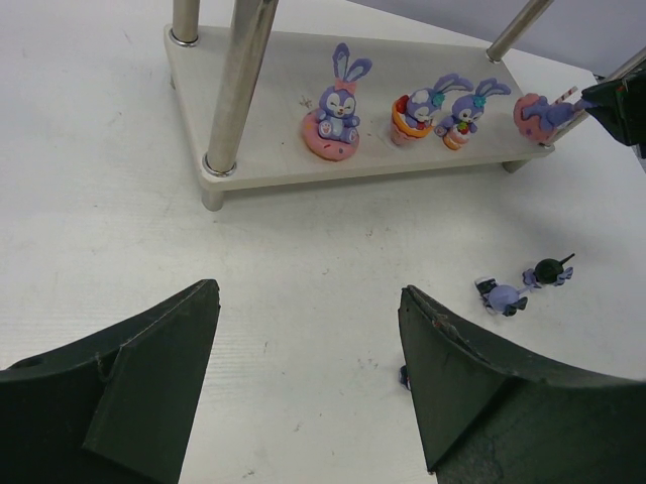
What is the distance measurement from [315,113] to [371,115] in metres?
0.093

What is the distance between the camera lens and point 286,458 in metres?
0.336

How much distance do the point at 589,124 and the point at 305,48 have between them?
2.014 feet

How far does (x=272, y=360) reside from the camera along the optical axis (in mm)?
366

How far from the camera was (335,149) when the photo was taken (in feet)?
1.274

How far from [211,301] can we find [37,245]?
28.5cm

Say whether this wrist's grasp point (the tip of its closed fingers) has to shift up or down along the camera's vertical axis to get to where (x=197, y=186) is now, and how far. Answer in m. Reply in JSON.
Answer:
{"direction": "up", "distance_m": 0.080}

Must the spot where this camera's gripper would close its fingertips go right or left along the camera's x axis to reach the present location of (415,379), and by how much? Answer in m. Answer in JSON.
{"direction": "right", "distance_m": 0.035}

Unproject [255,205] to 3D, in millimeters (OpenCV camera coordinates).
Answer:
(-70, -45, 429)

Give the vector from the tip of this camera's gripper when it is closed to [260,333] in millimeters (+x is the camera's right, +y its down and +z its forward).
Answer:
(-51, 64, 224)

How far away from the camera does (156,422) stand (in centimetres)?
9.6

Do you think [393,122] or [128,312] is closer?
[128,312]

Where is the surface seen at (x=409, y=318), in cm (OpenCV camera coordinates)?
(3.0, 2.4, 13.3)

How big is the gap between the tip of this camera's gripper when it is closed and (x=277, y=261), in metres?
0.264

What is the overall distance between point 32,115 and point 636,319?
795 mm

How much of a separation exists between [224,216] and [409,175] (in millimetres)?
255

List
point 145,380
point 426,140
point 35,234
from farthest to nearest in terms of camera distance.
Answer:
point 426,140, point 35,234, point 145,380

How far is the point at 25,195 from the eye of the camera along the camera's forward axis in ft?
1.153

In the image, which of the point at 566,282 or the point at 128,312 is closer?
the point at 128,312

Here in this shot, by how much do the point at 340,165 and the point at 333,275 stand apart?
0.116 metres

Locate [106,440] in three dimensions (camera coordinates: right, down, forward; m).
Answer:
(-0.040, 0.036, 0.073)

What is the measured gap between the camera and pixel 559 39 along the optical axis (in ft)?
2.591

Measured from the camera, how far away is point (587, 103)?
417 mm

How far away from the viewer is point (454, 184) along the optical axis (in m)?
0.553

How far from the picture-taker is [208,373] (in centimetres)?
34.3

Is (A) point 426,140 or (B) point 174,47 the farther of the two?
(A) point 426,140

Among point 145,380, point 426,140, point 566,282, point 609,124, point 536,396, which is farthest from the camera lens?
point 566,282
